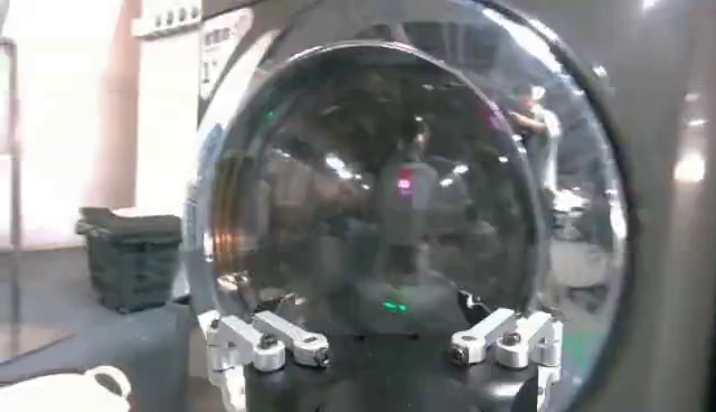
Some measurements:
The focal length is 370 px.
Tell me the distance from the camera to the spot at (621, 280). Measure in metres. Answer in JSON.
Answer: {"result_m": 0.286}
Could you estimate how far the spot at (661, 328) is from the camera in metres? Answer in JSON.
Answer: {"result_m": 0.284}
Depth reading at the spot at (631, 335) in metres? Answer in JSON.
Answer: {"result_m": 0.285}
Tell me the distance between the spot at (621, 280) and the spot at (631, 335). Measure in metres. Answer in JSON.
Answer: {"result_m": 0.043}
